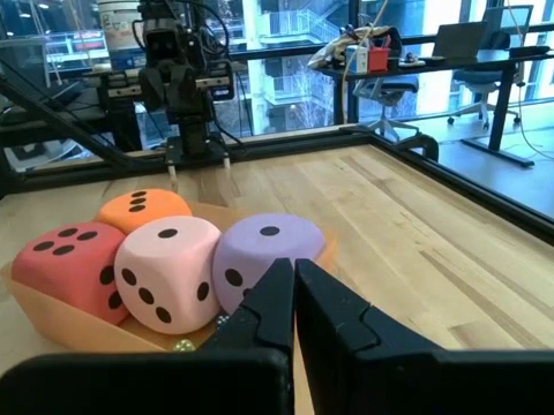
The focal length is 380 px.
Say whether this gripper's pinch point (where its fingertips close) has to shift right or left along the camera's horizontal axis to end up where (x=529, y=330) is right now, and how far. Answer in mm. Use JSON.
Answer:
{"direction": "right", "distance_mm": 199}

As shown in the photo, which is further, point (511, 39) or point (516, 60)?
point (511, 39)

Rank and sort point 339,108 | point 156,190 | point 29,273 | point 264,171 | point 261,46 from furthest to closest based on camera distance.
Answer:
point 261,46 → point 339,108 → point 264,171 → point 156,190 → point 29,273

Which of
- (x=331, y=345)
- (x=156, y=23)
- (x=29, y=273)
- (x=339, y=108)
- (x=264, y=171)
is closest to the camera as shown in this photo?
(x=331, y=345)

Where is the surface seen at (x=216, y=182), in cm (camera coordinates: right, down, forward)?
(-10.6, -4.3, 64.6)

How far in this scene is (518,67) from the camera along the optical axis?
9.944 ft

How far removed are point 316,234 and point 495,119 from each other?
3474 millimetres

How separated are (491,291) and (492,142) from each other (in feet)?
11.090

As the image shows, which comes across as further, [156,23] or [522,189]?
[522,189]

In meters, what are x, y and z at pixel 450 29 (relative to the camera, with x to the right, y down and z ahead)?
(1.232, -1.268, 2.653)

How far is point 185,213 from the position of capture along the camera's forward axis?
0.401m

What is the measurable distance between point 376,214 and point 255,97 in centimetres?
299.9

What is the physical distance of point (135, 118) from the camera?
1.099 m

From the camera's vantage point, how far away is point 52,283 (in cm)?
29.4

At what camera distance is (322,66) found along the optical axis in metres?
2.780

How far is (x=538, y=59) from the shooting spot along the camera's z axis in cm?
284.4

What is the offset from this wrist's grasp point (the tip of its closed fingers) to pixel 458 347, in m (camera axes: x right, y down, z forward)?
(0.137, 0.093, 0.187)

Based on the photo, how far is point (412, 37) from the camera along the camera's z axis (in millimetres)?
2907

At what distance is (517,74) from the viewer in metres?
3.104

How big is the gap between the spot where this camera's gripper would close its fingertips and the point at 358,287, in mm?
279

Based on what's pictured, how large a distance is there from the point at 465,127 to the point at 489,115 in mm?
238

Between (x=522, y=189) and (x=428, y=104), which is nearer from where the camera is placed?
(x=522, y=189)

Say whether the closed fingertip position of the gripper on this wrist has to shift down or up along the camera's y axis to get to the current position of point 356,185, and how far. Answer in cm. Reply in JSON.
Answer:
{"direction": "up", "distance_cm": 5.4}

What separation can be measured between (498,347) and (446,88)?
413.6 cm

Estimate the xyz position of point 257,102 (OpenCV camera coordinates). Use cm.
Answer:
(-17.4, -95.1, 333.4)

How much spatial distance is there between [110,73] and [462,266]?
0.515 metres

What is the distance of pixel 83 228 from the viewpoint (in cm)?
34.9
